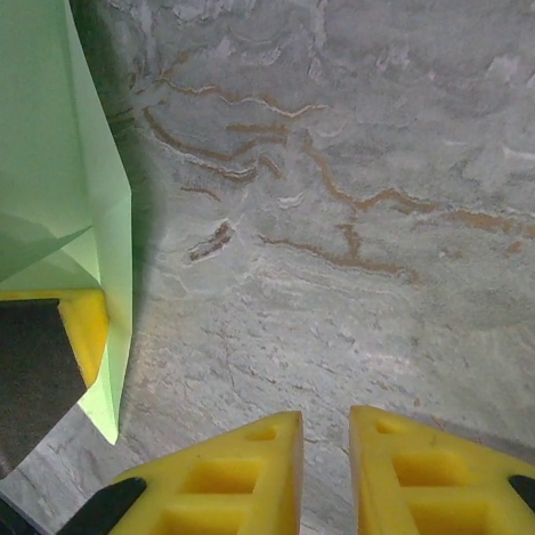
State the lateral offset of the paper at (67, 192) with respect to the gripper tips.
left 99mm

how much further forward from the gripper tips to the paper at (67, 192)
around 98mm

The paper at (67, 192): how far above or below the gripper axis, as the wrist camera sees it?
up 23mm

